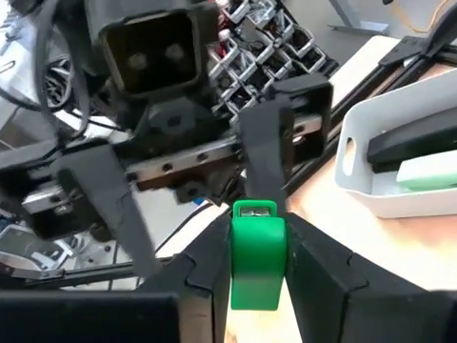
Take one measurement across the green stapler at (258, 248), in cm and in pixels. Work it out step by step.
Physical size ≈ 3.7 cm
Opposite edges: (258, 200), (258, 310)
Size in pixels = 310 - 200 = 110 px
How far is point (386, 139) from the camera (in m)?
0.381
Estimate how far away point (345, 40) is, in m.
2.173
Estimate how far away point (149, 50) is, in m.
0.151
